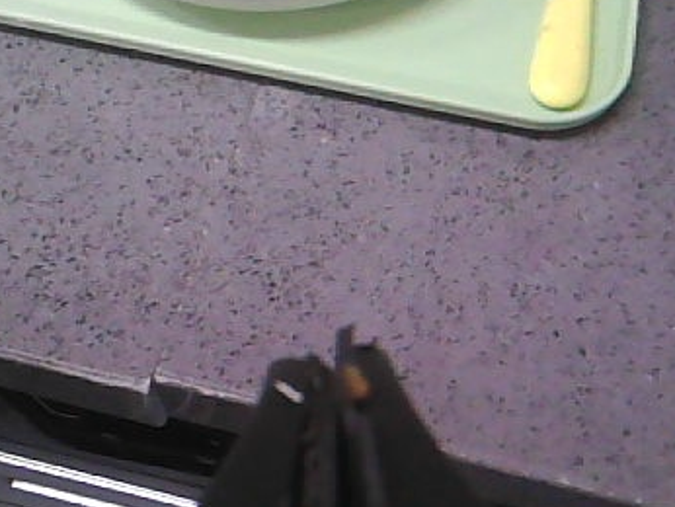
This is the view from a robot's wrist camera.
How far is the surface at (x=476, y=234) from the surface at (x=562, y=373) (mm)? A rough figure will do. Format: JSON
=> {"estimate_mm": 56}
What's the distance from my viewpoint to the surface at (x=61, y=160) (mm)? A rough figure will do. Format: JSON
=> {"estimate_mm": 356}
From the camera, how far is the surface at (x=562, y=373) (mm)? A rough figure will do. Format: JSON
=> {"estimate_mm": 320}
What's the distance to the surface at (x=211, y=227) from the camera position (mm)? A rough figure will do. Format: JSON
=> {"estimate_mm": 344}
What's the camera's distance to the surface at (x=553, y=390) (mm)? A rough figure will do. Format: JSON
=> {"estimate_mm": 318}
